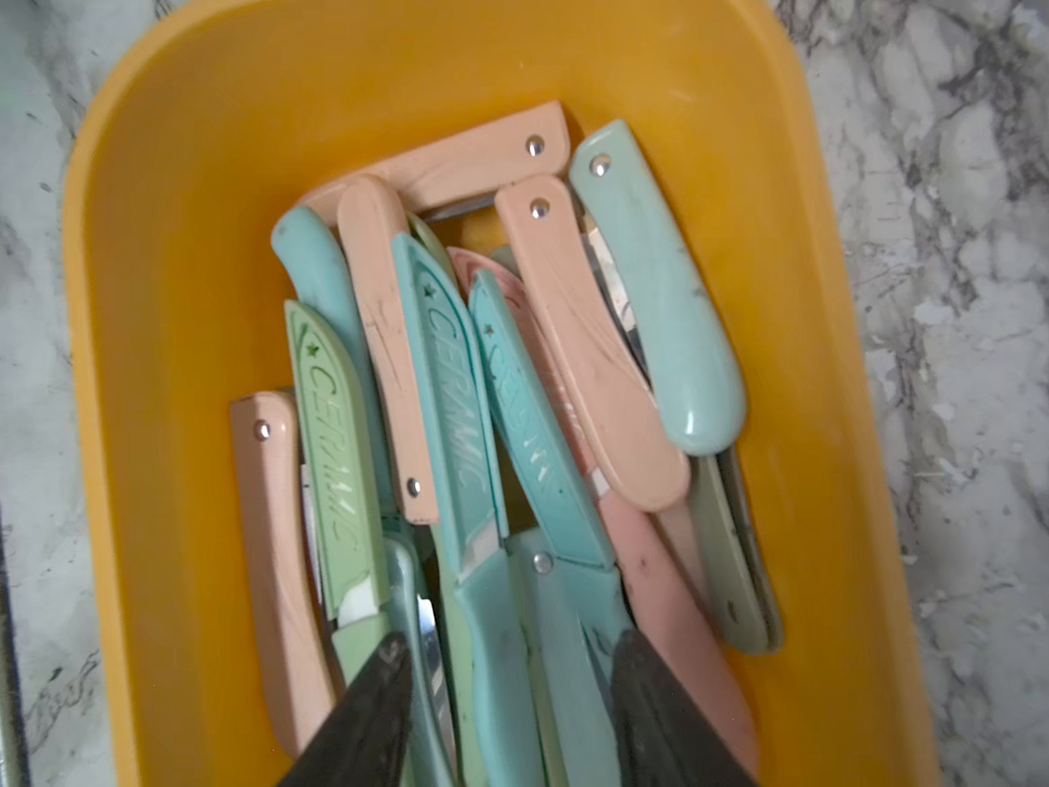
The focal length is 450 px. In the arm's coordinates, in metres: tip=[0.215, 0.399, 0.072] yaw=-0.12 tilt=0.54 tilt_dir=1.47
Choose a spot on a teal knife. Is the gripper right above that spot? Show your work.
Teal knife: pixel (489, 630)
Going straight down, the gripper lands at: (504, 601)
Offset right in the picture ≈ -0.004 m
Offset up in the picture ≈ -0.008 m
Picture right, in the arm's axes = (cos(yaw), sin(yaw)) = (cos(-0.12), sin(-0.12)) = (0.993, -0.120)
Picture up, in the arm's axes = (-sin(yaw), cos(yaw)) = (0.120, 0.993)
Move = offset right × picture right + offset up × picture up = -0.004 × (0.993, -0.120) + (-0.008) × (0.120, 0.993) = (-0.005, -0.007) m
Goal = tip + move = (0.215, 0.399) + (-0.005, -0.007) = (0.210, 0.392) m
Distance to move = √((-0.005)² + (-0.007)²) = 0.009 m
Lined up (within 0.02 m)? 0.009 < 0.02, so yes
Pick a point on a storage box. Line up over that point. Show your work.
Storage box: pixel (164, 281)
Going straight down, the gripper lands at: (504, 601)
Offset right in the picture ≈ -0.088 m
Offset up in the picture ≈ 0.081 m
Picture right, in the arm's axes = (cos(yaw), sin(yaw)) = (cos(-0.12), sin(-0.12)) = (0.993, -0.120)
Picture up, in the arm's axes = (-sin(yaw), cos(yaw)) = (0.120, 0.993)
Move = offset right × picture right + offset up × picture up = -0.088 × (0.993, -0.120) + 0.081 × (0.120, 0.993) = (-0.078, 0.091) m
Goal = tip + move = (0.215, 0.399) + (-0.078, 0.091) = (0.137, 0.490) m
Distance to move = √((-0.078)² + 0.091²) = 0.120 m
Lined up before moving (within 0.02 m)? 0.120 ≥ 0.02, so no
